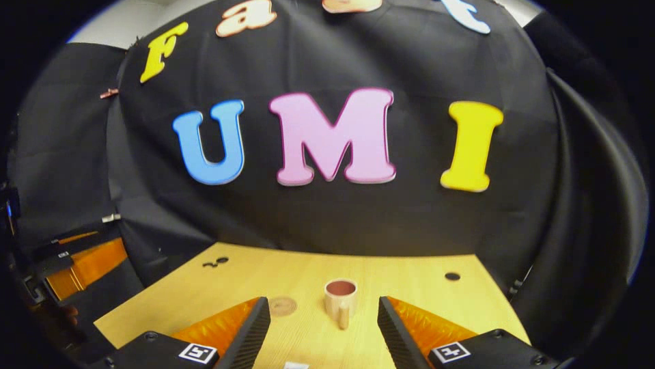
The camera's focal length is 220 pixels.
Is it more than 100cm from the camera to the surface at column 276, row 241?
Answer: No
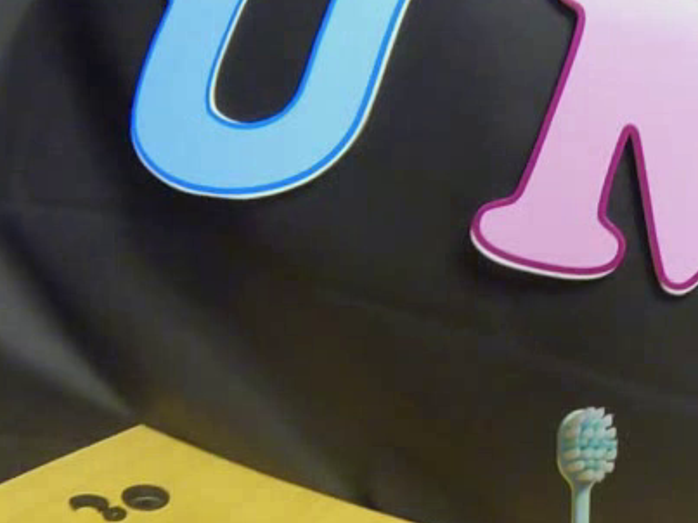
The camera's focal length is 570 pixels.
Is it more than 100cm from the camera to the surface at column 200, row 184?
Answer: No
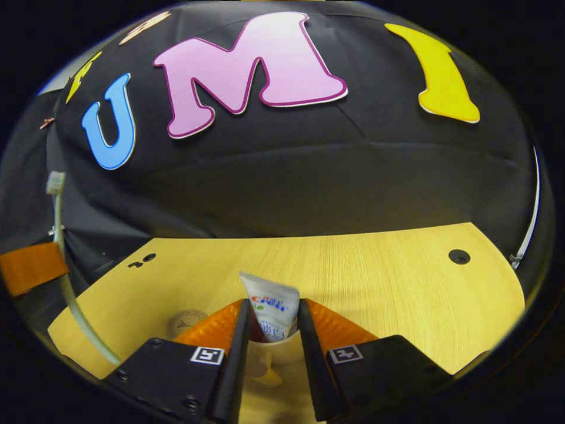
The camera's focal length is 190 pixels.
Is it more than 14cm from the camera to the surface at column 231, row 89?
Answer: Yes
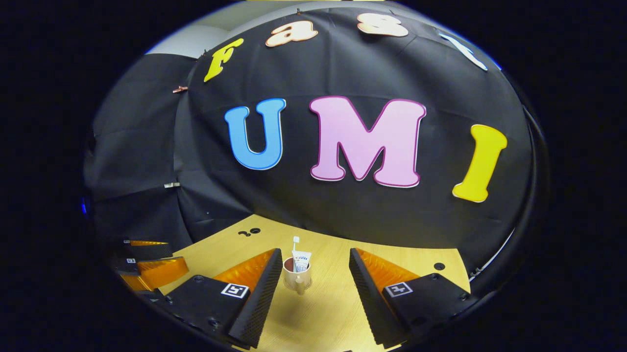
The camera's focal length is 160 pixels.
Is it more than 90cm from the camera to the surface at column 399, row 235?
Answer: No
